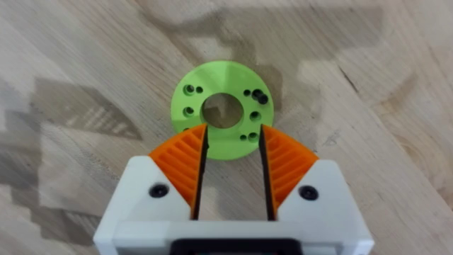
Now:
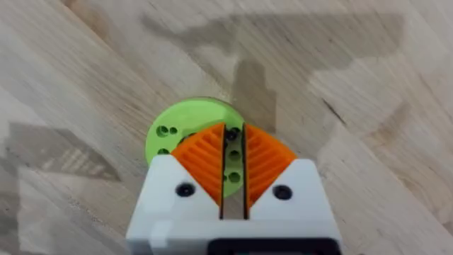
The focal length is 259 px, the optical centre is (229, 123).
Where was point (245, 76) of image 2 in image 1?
[269, 41]
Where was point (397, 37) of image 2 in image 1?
[412, 11]
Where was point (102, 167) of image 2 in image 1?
[124, 126]
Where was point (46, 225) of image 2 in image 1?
[66, 181]
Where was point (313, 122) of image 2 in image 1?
[328, 89]
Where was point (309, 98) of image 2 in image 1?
[327, 66]
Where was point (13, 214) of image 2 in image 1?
[34, 169]
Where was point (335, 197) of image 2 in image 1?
[343, 162]
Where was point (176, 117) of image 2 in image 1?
[202, 77]
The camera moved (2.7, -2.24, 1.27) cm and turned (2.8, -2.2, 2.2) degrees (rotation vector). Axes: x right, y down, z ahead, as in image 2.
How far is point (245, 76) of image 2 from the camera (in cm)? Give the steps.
Same point in image 1: (269, 41)
Lens distortion: small
Without the rotation = (269, 41) rotated by (-2.8, 2.2, -2.2) degrees = (276, 53)
Parallax in x = 276 − 245 = 31 px
Pixels from centre = 276 − 229 = 47 px
Depth = (focal length × move right − pixels from centre × move ahead) ÷ parallax = (259 × 2.7 − 47 × 1.27) ÷ 31 = (699.3 − 59.69) ÷ 31 = 639.61 ÷ 31 = 20.6 cm
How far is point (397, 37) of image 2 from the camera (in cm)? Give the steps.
Same point in image 1: (412, 11)
Lens distortion: small
Without the rotation = (412, 11) rotated by (-2.8, 2.2, -2.2) degrees = (419, 16)
Parallax in x = 419 − 397 = 22 px
Pixels from centre = 419 − 229 = 190 px
Depth = (focal length × move right − pixels from centre × move ahead) ÷ parallax = (259 × 2.7 − 190 × 1.27) ÷ 22 = (699.3 − 241.3) ÷ 22 = 458 ÷ 22 = 20.8 cm
